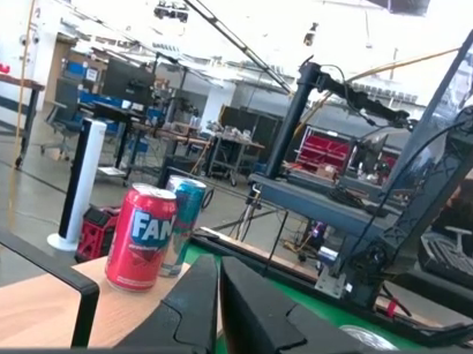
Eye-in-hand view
- Forward gap along the gripper's axis between gripper tips and the silver-and-blue can located at x=189, y=189 in cm? Roughly is fine. Use a full sentence.
- The fingertips would come level with the silver-and-blue can located at x=189, y=189 after a forward move of 37 cm.
- fingertips to the red Fanta can located at x=147, y=219 under 10 cm? Write 1 for yes and 0 for no.
- 0
